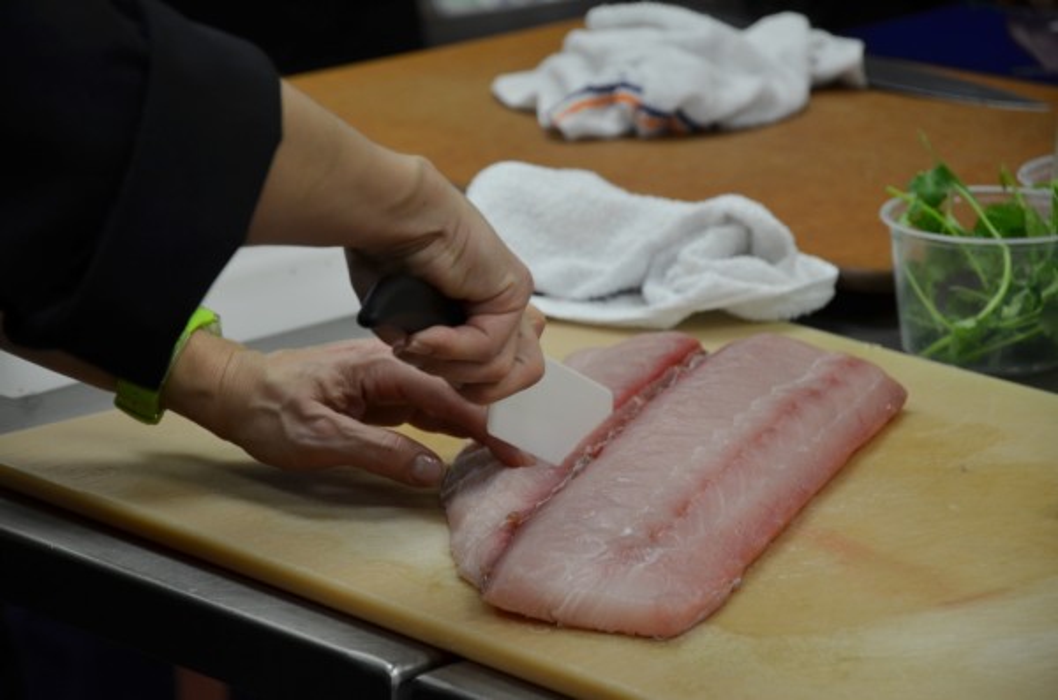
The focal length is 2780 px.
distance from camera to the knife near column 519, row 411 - 68 inches
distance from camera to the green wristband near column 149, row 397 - 71 inches
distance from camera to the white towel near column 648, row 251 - 81 inches
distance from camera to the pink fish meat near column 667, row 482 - 67 inches
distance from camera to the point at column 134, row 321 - 57 inches
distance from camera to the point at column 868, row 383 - 73 inches
